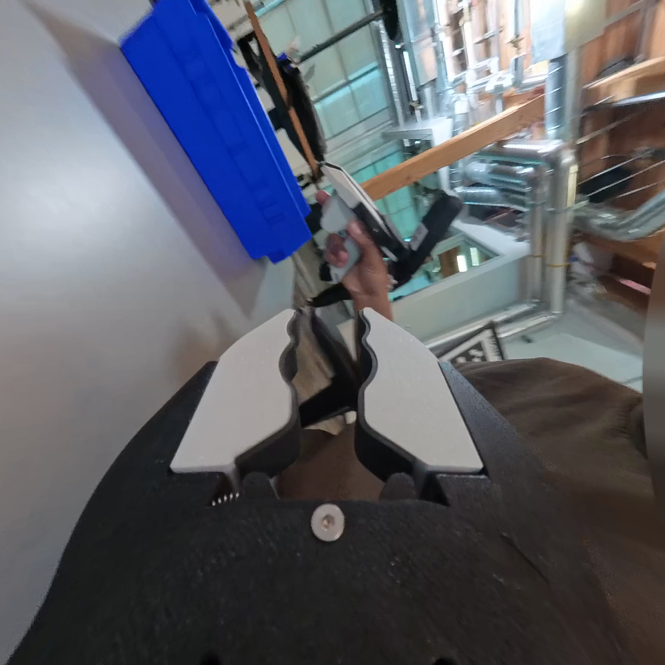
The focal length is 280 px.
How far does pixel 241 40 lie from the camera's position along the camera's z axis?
139.4 centimetres

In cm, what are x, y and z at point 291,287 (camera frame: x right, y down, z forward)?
(-9.0, -9.7, 60.5)

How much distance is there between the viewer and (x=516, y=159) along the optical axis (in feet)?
8.135

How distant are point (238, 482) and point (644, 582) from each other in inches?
11.00

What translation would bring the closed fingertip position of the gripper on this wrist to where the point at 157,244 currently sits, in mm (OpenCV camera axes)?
(-146, -65, 92)

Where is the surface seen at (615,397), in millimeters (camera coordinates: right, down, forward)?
(298, 68, 293)

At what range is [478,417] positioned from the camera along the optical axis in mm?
74

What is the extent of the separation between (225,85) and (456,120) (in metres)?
4.228

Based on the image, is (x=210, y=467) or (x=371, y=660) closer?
(x=371, y=660)

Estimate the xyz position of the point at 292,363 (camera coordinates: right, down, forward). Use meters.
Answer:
(-0.015, 0.012, 0.104)

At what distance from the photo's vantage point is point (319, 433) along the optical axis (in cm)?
37.0

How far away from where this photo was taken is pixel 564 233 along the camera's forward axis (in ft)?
7.785

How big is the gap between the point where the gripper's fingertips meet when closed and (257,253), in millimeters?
332

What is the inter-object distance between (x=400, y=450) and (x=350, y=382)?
1.218ft

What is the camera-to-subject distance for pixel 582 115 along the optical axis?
2.412 m

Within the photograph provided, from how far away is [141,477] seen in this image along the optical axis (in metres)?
0.060

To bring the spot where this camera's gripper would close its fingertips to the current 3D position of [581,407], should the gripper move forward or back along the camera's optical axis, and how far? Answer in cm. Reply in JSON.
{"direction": "forward", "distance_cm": 15.0}

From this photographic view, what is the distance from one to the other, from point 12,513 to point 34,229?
134mm

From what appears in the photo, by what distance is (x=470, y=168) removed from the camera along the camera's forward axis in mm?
3651

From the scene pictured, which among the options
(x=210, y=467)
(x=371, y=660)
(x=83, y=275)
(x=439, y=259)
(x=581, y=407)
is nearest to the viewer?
(x=371, y=660)

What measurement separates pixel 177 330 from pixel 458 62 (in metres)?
5.286

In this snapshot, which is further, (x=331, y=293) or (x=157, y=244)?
(x=331, y=293)

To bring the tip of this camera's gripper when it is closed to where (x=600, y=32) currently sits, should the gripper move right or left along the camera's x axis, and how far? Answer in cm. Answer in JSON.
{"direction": "right", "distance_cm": 175.8}

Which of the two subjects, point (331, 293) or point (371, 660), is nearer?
point (371, 660)

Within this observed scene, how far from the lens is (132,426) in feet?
0.507

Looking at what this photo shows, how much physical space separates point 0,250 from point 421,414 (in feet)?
0.636

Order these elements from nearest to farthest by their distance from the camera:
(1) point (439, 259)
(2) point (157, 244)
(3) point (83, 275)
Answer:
(3) point (83, 275)
(2) point (157, 244)
(1) point (439, 259)
